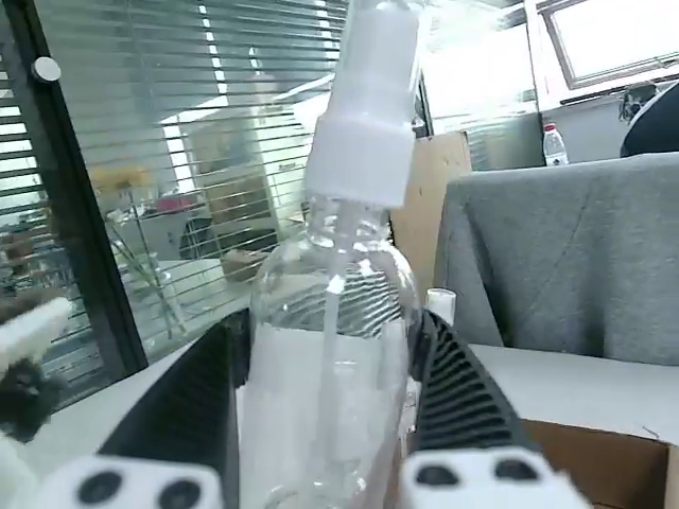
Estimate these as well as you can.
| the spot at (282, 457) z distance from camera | 4.9in. |
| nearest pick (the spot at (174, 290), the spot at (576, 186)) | The spot at (576, 186). |
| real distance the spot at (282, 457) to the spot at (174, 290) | 32.5in. |
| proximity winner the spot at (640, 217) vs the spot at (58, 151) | The spot at (640, 217). |
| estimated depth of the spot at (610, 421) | 14.8in. |
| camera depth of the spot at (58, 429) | 23.6in. |
